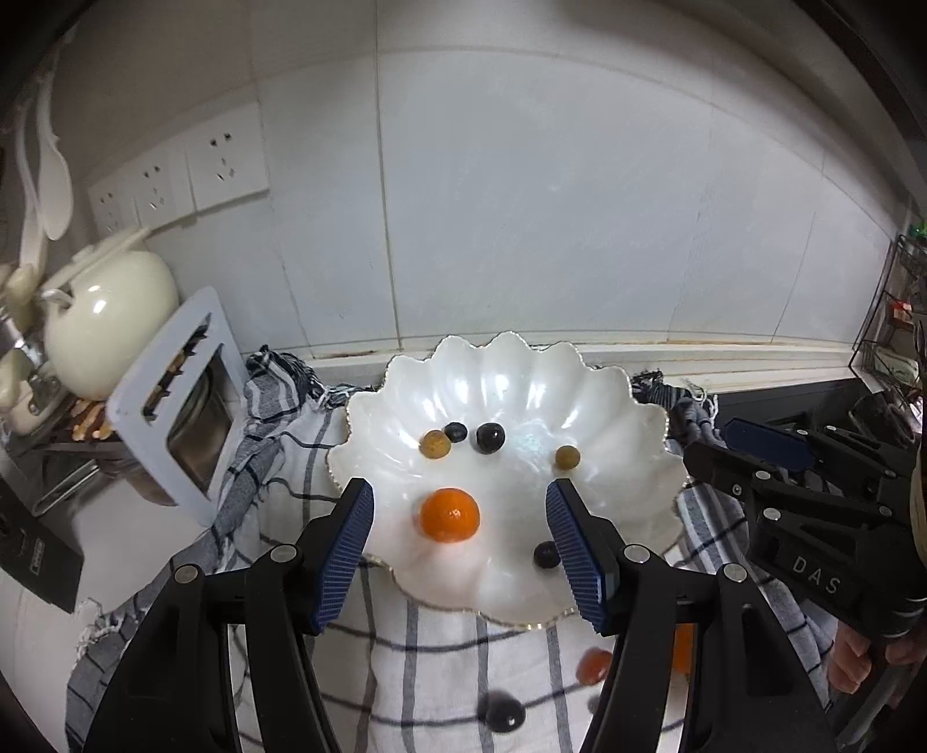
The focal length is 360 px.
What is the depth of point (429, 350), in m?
0.398
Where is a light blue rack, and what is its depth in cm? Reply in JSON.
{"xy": [180, 399], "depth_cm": 23.2}
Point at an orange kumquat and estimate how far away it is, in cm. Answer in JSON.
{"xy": [451, 514], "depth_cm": 24.7}
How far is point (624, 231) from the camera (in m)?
0.314
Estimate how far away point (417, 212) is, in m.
0.294
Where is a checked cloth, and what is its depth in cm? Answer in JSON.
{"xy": [441, 655], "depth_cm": 20.3}
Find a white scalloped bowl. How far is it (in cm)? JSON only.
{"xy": [580, 382], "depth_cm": 35.4}
